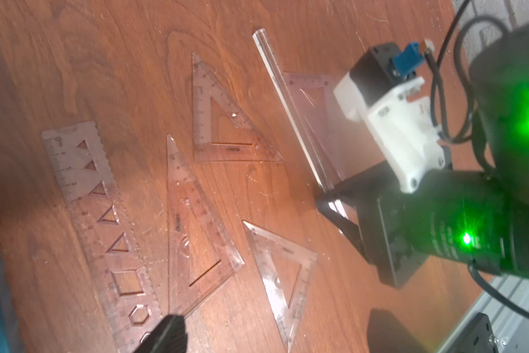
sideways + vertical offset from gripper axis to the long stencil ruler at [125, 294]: Left by 10.9 cm, down by 8.0 cm.
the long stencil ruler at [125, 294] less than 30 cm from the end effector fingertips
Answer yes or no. Yes.
